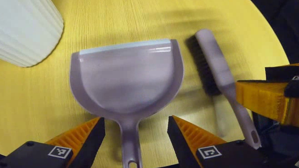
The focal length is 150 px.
Question: How much distance separates the camera from the point at (142,4)?
Answer: ~11.6 inches.

Question: Relative to the camera, is the point at (85,148) nearer than the point at (86,5)? True or false?
Answer: True.

Question: Depth of the point at (114,30) from the viewer?
Answer: ~10.9 inches.

Question: How far does the point at (187,26) lie from the point of view of this shot?
Answer: ~11.2 inches.

